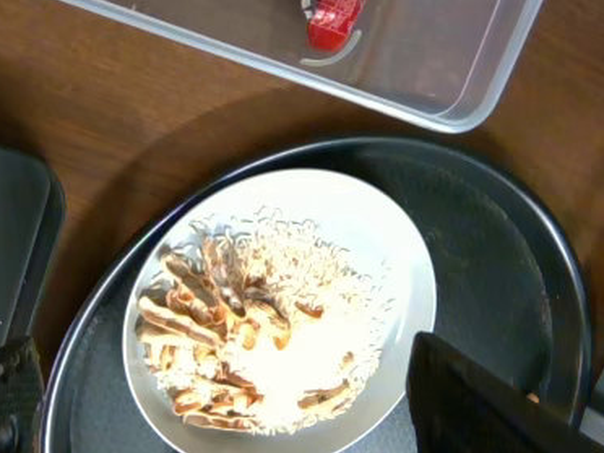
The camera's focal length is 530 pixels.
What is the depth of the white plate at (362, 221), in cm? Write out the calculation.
Actual size ≈ 18.7 cm
Opposite edges: (125, 318), (434, 318)
Size in pixels = 434 - 125 = 309 px
Distance from the camera = focal length * actual size / size in pixels = 530 * 18.7 / 309 = 32.1 cm
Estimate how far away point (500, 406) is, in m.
0.067
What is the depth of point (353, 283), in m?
0.316
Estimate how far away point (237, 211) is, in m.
0.291
